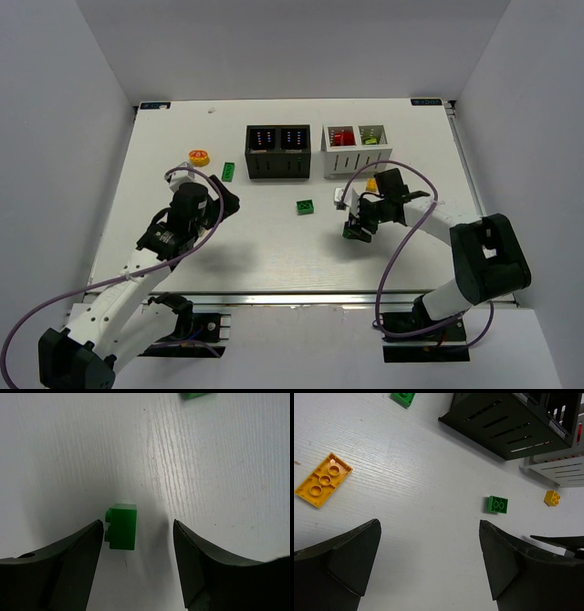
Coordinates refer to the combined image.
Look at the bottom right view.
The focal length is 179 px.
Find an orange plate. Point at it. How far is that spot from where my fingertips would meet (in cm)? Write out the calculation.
Where the fingertips would meet: at (429, 523), depth ≈ 14.9 cm
Orange plate: at (323, 479), depth ≈ 21.9 cm
Ahead = object depth − fingertip depth = 21.9 − 14.9 = 7.0 cm
Right of the fingertips ≈ -13.4 cm
Down from the fingertips ≈ -4.7 cm
Distance = √(ahead² + right² + down²) = √(7.0² + (-13.4)² + (-4.7)²) = 15.8 cm
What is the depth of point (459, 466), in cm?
33.9
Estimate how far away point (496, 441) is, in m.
0.330
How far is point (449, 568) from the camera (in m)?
0.335
